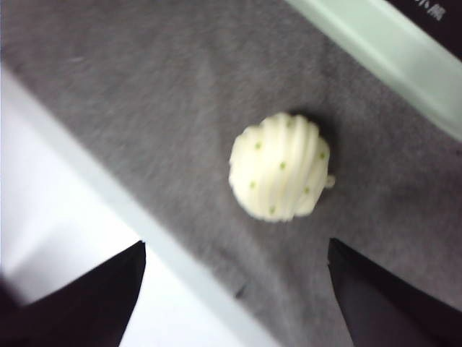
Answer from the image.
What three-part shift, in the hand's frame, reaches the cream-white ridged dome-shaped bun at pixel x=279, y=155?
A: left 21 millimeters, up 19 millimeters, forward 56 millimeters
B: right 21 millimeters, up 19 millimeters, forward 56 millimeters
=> B
